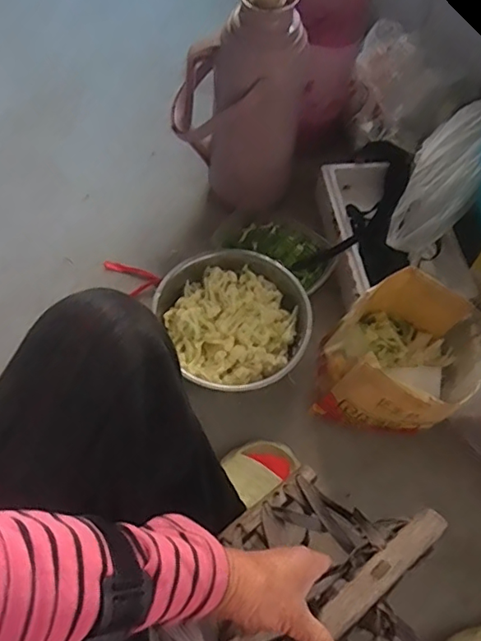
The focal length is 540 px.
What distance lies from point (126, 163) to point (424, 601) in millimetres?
924

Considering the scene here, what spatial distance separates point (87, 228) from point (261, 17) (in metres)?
0.470

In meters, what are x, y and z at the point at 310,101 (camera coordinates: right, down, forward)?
(0.130, -0.408, 1.027)

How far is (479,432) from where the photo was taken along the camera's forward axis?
80.6 centimetres

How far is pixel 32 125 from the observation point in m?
1.125

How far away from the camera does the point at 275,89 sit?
83.5cm

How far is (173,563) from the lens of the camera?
353 millimetres

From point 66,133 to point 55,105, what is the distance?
0.090m

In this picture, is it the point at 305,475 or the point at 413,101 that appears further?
the point at 413,101

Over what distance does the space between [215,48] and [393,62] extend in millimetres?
392

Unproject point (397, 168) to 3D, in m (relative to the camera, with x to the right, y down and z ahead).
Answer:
(0.292, -0.281, 1.022)

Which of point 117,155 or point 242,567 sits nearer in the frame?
point 242,567

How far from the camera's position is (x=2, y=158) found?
1034 mm

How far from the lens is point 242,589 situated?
385 mm

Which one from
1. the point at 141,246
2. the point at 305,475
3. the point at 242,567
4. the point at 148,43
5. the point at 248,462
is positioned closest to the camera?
the point at 242,567

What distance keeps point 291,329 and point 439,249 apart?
1.075 ft

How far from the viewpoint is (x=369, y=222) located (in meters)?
1.010

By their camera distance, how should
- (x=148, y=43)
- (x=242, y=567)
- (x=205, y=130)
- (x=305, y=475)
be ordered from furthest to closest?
1. (x=148, y=43)
2. (x=205, y=130)
3. (x=305, y=475)
4. (x=242, y=567)

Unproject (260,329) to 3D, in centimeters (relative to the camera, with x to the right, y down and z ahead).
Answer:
(3.1, 1.5, 84.4)

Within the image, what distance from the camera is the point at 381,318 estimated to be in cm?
81.4

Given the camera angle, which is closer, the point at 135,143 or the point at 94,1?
the point at 135,143

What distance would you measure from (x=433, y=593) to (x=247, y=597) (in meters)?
0.465

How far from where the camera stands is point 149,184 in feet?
3.527
